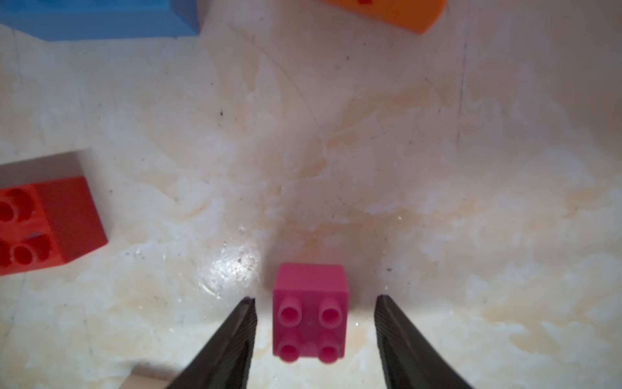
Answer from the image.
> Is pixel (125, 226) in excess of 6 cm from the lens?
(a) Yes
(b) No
a
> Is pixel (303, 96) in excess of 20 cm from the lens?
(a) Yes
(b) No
b
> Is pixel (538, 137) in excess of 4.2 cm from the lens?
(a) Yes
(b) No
a
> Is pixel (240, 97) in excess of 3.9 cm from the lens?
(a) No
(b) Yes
b
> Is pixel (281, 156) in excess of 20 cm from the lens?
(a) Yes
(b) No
b
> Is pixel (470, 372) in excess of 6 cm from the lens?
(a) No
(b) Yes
b
